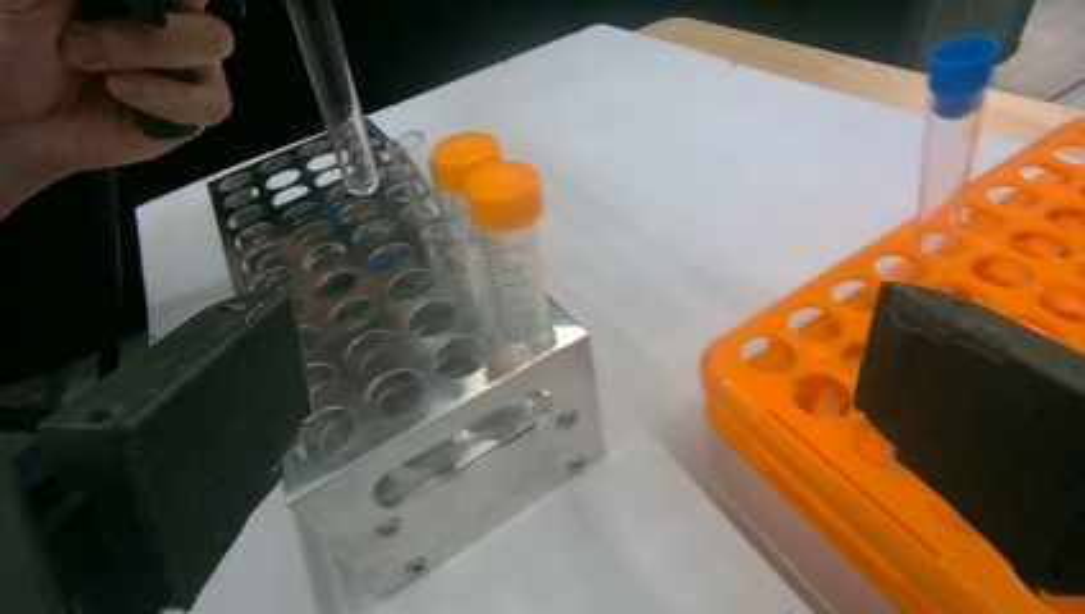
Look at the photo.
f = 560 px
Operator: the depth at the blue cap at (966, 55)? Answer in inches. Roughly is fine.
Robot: roughly 6in
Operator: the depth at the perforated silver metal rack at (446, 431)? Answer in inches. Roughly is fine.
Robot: roughly 7in
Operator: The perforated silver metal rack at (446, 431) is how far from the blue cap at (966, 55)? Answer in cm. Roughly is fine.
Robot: roughly 19cm
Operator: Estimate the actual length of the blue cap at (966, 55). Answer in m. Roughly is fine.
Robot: roughly 0.02m
